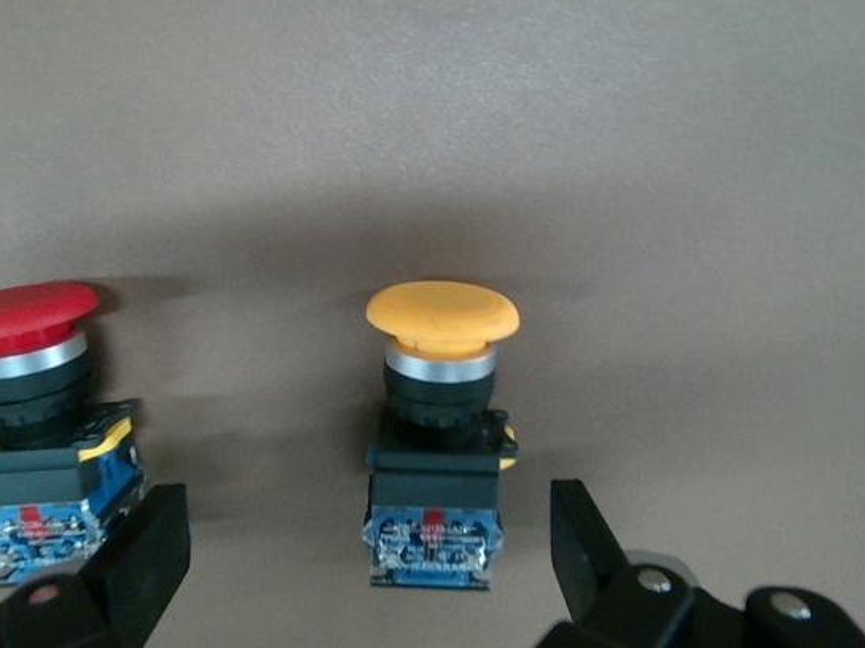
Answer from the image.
Prompt: Would cropping away the left half of this picture keep the red-capped button at <29, 317> in view?
Response: no

Prompt: Picture this frame reflected across its vertical center line. On which side of the yellow button at <440, 320>, left or right, does the red-capped button at <29, 317> land?
Response: right

